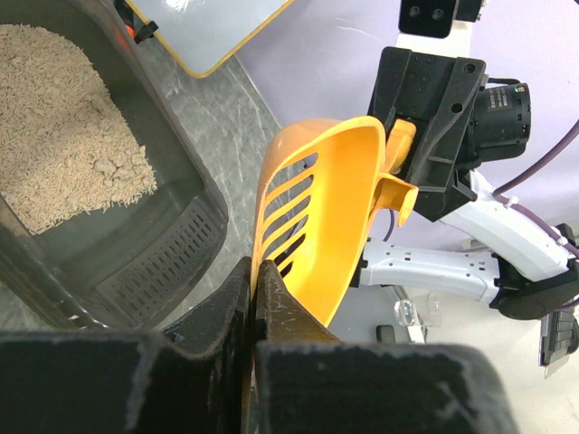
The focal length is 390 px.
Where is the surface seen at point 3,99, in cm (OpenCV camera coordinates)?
(-28.6, -11.8, 37.6)

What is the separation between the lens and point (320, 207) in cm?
19.8

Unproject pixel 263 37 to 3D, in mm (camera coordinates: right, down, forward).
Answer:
(-51, -353, 765)

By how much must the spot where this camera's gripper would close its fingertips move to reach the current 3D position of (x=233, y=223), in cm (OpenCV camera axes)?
(-7.8, -0.7, 47.9)

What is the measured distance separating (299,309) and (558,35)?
0.723 m

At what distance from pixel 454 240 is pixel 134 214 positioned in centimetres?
69.2

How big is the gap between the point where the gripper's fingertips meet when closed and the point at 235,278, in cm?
3.2

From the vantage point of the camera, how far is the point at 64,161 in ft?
1.378

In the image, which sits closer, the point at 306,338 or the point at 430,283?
the point at 306,338

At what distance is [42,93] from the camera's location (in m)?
0.410

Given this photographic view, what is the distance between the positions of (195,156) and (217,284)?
0.194 meters

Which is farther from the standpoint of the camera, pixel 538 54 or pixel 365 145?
pixel 538 54

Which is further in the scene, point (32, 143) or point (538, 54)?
point (538, 54)

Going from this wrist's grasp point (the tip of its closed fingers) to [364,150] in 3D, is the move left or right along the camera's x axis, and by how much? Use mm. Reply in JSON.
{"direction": "right", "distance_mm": 45}

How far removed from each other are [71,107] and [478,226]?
0.496 metres

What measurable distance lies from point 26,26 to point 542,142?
799 millimetres

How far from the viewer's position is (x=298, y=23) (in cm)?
72.6

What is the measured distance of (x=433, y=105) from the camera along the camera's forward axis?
11.62 inches

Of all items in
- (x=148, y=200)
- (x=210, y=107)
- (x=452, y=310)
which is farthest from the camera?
(x=452, y=310)

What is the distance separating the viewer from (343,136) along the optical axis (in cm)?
17.2

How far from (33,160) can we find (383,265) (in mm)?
472

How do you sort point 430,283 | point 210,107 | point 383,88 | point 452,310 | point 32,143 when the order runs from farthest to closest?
point 452,310
point 210,107
point 430,283
point 32,143
point 383,88

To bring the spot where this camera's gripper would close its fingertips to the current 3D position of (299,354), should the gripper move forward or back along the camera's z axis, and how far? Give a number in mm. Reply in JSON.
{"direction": "back", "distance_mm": 116}

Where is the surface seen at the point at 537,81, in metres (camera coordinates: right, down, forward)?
(0.409, -0.223, 0.655)

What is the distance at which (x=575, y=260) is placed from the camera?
0.498 metres

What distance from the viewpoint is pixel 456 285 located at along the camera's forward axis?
22.47 inches

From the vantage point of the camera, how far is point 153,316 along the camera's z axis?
0.392m
